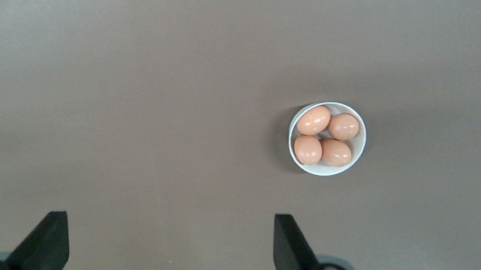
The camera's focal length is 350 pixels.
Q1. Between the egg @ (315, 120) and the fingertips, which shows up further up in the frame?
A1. the egg @ (315, 120)

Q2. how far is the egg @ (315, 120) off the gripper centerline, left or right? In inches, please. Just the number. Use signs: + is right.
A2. +7.6

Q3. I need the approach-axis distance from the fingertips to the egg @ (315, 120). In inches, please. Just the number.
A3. 14.3

